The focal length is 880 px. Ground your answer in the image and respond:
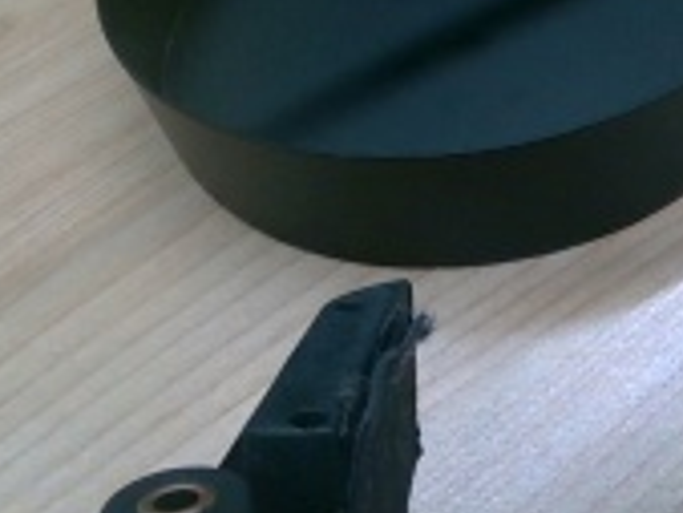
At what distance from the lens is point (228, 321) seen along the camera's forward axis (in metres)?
0.176

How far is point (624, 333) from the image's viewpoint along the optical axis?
149 millimetres

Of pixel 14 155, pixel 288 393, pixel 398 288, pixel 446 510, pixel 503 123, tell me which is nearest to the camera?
pixel 288 393

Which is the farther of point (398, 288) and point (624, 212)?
point (624, 212)

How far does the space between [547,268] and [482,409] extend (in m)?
0.032

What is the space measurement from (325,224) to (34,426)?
65 millimetres

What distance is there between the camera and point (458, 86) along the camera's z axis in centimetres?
19.5

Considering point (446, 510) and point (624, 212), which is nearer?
point (446, 510)

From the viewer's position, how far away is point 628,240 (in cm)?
16.1

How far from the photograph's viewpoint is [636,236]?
0.528 feet

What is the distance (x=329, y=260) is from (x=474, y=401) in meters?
0.045

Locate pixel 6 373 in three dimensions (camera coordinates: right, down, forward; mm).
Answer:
(-63, 23, 183)

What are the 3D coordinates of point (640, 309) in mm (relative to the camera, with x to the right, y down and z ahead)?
(54, 9, 151)

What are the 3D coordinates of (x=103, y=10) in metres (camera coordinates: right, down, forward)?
(-0.047, -0.050, 0.193)

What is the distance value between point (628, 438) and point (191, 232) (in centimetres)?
10.1

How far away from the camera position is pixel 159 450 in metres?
0.162

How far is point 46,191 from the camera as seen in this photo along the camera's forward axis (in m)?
0.212

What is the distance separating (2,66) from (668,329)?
183 mm

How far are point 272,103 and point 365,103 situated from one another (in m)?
0.022

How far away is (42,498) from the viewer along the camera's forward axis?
0.163m

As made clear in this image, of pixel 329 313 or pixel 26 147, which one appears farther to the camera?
pixel 26 147

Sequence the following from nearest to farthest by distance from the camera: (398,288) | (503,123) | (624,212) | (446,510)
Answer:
(398,288) < (446,510) < (624,212) < (503,123)

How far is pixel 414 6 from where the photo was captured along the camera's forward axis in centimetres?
21.7
